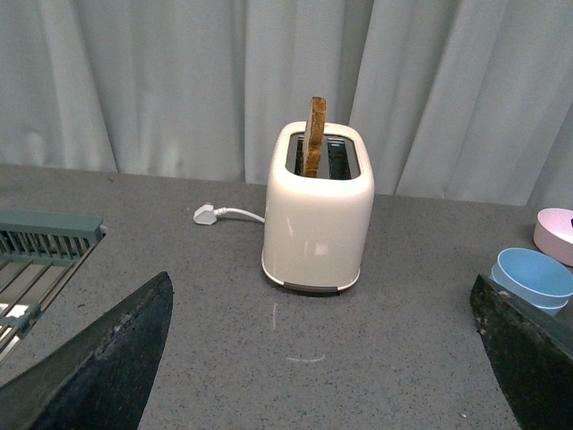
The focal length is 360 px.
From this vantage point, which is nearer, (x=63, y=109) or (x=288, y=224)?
(x=288, y=224)

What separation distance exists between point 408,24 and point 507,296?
0.581 meters

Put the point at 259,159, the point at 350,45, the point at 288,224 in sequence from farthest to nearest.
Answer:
the point at 259,159, the point at 350,45, the point at 288,224

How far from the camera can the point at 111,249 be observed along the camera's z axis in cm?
54.4

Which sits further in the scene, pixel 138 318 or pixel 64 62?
pixel 64 62

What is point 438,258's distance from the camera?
0.566 metres

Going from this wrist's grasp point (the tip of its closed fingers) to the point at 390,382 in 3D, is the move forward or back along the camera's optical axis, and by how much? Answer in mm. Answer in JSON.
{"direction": "forward", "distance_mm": 281}

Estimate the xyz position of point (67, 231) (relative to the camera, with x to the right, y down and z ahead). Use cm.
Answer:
(-35.5, 1.8, 57.7)

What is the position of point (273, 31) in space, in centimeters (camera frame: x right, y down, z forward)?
(-2.0, -30.3, 57.1)

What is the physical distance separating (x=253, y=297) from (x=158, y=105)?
0.423 meters

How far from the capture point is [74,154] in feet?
2.410

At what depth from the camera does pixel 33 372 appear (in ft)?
0.208

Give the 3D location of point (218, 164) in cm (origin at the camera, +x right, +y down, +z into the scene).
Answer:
(-13.6, -11.3, 72.5)

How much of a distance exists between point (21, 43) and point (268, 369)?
0.689 m

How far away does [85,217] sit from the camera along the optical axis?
23.64 inches

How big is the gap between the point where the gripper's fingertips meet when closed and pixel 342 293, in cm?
40.1

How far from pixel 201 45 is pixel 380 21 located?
29.1 centimetres

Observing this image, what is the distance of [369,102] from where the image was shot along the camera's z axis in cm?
61.1

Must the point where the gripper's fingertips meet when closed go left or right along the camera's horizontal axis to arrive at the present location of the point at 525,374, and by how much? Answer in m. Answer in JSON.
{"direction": "right", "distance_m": 0.043}

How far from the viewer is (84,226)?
0.582 metres

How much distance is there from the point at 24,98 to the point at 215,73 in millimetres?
382

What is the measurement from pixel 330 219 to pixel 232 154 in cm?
36.5

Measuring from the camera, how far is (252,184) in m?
0.733

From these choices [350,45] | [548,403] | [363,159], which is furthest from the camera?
[350,45]

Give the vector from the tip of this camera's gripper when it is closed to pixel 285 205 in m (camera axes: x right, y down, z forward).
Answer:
(-0.011, -0.035, 0.308)

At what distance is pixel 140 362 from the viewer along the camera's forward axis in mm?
81

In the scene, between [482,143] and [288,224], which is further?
[482,143]
